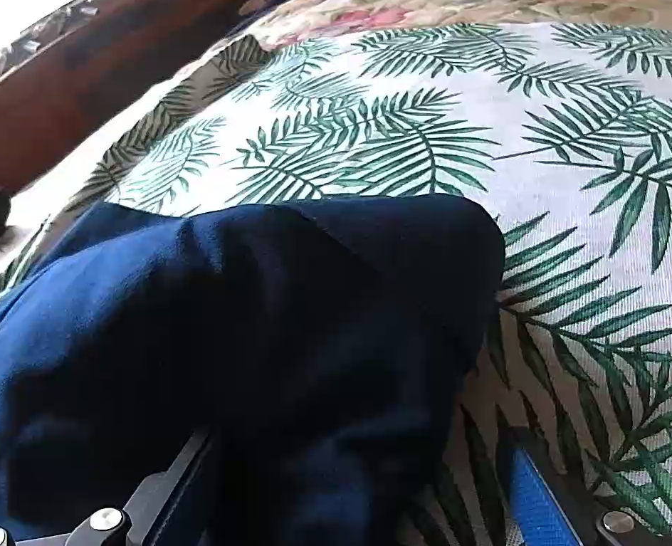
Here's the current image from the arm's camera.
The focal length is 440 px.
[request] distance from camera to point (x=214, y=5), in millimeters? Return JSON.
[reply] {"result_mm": 1350}
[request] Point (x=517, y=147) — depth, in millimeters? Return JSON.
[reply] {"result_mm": 206}
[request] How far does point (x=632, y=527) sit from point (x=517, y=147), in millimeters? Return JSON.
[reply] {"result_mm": 191}
